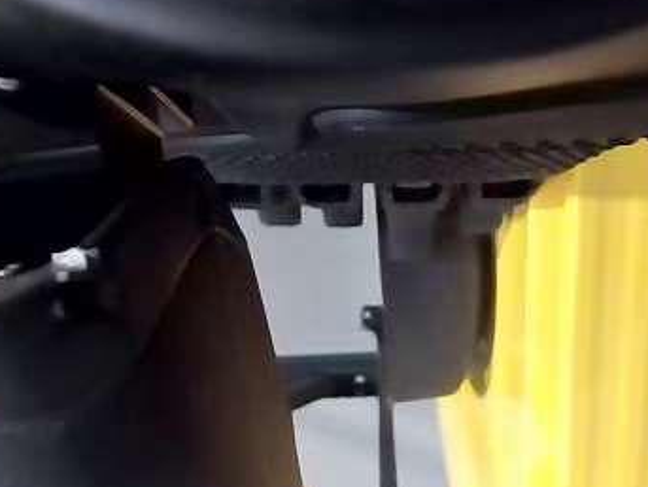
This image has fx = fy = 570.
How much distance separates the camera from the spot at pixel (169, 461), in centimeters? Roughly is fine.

5 cm, roughly.

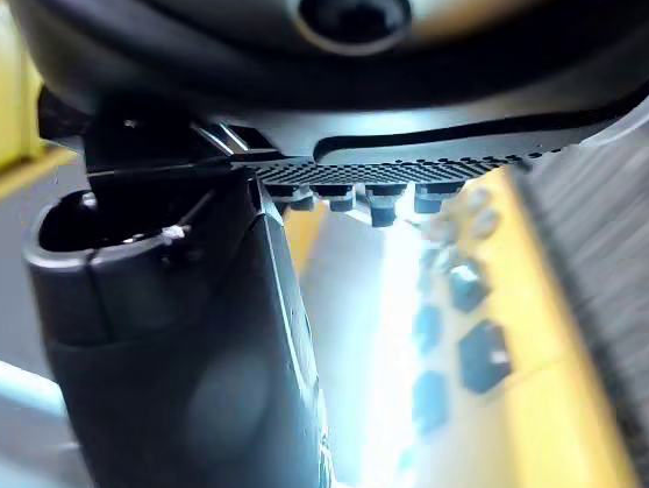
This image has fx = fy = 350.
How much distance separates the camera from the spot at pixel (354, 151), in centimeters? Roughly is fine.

6 cm, roughly.

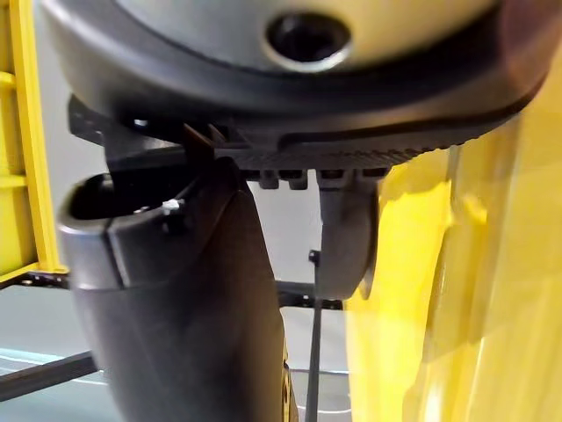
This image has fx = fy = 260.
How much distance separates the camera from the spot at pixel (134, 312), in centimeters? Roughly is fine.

5 cm, roughly.

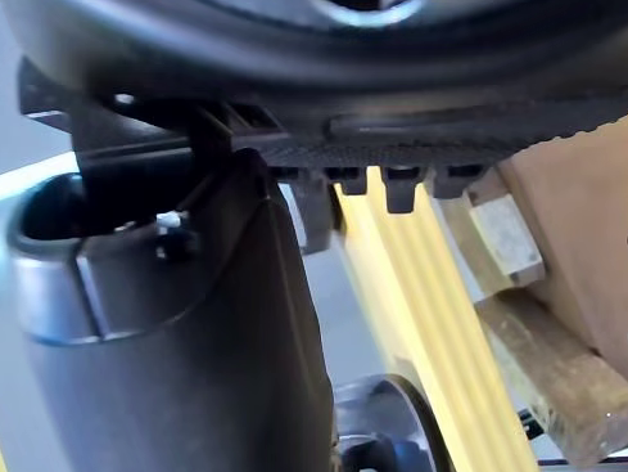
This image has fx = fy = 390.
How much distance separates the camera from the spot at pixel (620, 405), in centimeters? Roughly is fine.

40 cm, roughly.

